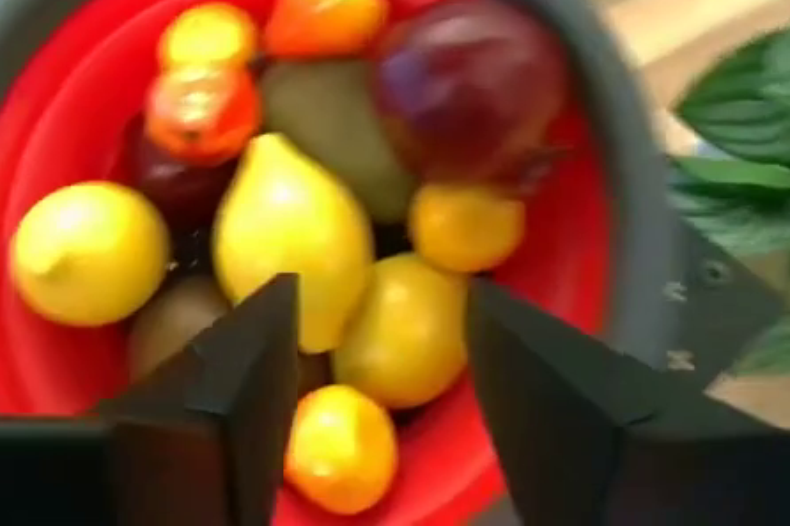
If the arm picks up objects in order from the right of the image to the left, which does it grab first, the fruit at (x=287, y=225) or the yellow lemon? Return JSON.
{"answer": "the fruit"}
To push the fruit at (x=287, y=225) away from the yellow lemon, should I put my hand on the left or right side of the fruit at (x=287, y=225), as seen from the camera? Return JSON.
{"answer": "left"}
